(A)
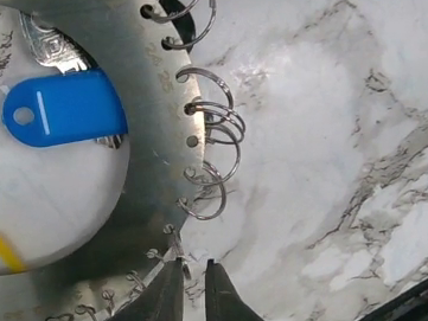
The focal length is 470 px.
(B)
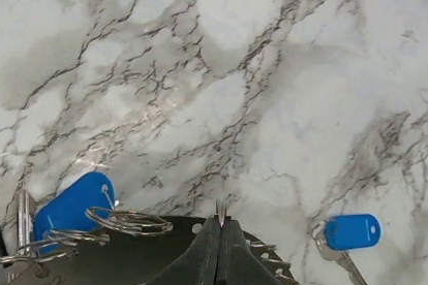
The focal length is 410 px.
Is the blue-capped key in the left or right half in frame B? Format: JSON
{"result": "right"}

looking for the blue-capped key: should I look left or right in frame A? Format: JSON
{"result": "left"}

